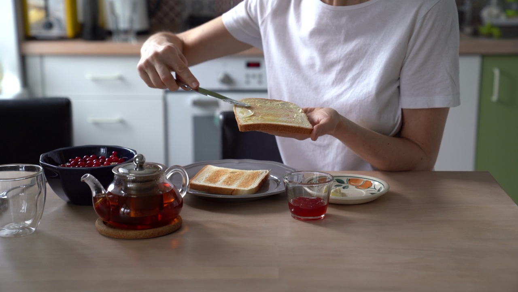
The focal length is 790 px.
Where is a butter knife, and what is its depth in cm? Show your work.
Location: (212, 94)
Opposite edges: (176, 82), (249, 106)
Apparent span = √((249 - 176)² + (106 - 82)²) = 77 px
Actual span ≈ 14.0 cm
Depth = focal length · actual span / apparent span = 790 · 14.0 / 77 = 143.6 cm
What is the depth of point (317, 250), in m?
1.162
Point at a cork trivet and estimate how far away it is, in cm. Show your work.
Location: (138, 233)
Opposite edges: (97, 230), (181, 225)
Apparent span = √((181 - 97)² + (230 - 225)²) = 84 px
Actual span ≈ 12.8 cm
Depth = focal length · actual span / apparent span = 790 · 12.8 / 84 = 120.4 cm
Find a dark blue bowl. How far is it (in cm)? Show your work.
Location: (73, 175)
Opposite edges: (46, 180), (136, 153)
Apparent span = √((136 - 46)² + (180 - 153)²) = 94 px
Actual span ≈ 15.3 cm
Depth = focal length · actual span / apparent span = 790 · 15.3 / 94 = 128.6 cm
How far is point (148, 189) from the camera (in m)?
1.201
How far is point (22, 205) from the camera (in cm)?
121.1
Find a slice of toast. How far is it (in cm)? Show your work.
Location: (228, 180)
Opposite edges: (189, 181), (266, 179)
Apparent span = √((266 - 189)² + (181 - 179)²) = 77 px
Actual span ≈ 13.6 cm
Depth = focal length · actual span / apparent span = 790 · 13.6 / 77 = 139.5 cm
